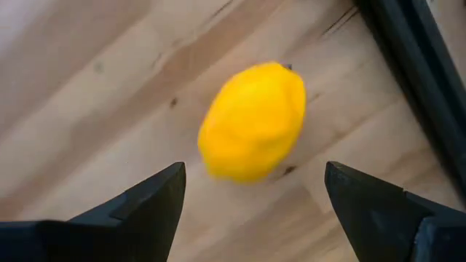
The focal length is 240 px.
The yellow lemon seen at (253,121) less wide than 8 centimetres? Yes.
What's the depth to the yellow lemon seen at (253,121), in cm? Number only. 11
